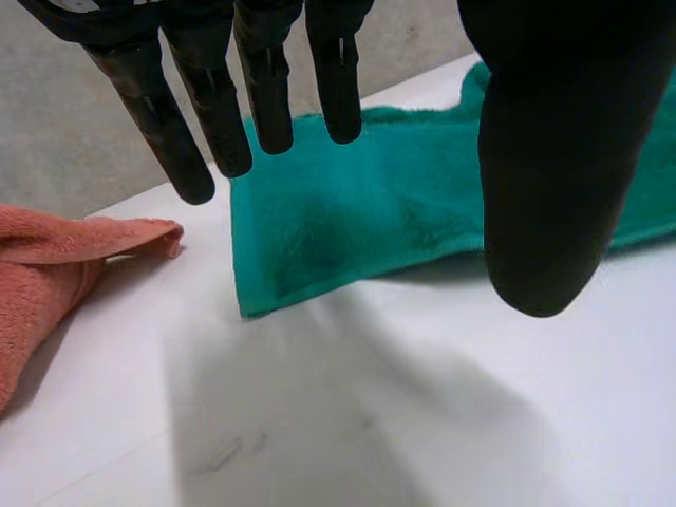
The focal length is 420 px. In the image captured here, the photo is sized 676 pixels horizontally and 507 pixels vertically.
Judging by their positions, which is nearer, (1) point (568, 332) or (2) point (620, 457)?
(2) point (620, 457)

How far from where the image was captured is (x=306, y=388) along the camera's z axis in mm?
161

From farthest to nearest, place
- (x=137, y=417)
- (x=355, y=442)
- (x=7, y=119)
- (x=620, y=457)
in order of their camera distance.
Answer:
1. (x=7, y=119)
2. (x=137, y=417)
3. (x=355, y=442)
4. (x=620, y=457)

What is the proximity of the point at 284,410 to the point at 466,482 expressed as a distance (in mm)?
69

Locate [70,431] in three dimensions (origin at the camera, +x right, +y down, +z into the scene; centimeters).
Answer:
(-11.8, 7.7, 18.0)

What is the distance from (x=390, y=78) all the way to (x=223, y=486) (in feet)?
2.420

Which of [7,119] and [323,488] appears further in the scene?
[7,119]

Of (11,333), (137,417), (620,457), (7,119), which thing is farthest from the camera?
(7,119)

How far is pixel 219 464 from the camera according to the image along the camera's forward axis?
5.61 inches

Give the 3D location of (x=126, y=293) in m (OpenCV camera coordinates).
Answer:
(-0.146, 0.025, 0.282)

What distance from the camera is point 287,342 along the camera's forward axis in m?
0.187

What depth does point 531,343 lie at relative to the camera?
146 mm

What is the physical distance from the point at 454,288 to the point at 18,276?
0.778ft

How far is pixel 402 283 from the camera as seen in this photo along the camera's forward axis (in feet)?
0.651

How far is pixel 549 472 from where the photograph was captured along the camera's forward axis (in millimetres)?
109

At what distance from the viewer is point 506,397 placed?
0.434ft

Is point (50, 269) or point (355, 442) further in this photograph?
point (50, 269)

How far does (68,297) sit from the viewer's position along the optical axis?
262 mm

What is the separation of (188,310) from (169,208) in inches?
10.37

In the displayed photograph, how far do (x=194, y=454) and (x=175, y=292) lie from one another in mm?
135

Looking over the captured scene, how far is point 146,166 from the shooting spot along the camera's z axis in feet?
2.038

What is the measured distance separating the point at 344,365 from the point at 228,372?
0.054 m

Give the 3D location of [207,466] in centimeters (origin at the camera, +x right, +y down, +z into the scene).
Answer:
(-4.6, 7.3, 14.4)
